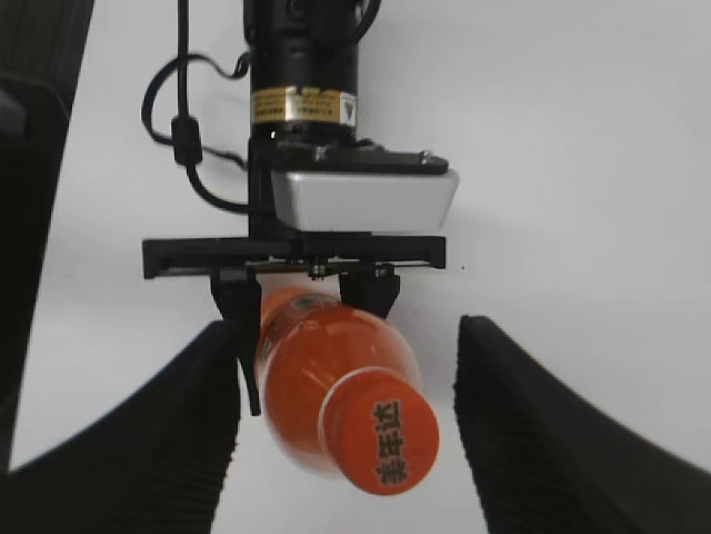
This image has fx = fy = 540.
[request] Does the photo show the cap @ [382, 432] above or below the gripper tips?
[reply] below
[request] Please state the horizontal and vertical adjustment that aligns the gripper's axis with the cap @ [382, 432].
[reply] 0.8 centimeters right, 3.1 centimeters down
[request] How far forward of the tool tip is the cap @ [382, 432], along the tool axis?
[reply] roughly 1.1 centimeters
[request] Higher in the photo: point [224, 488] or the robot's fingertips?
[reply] the robot's fingertips
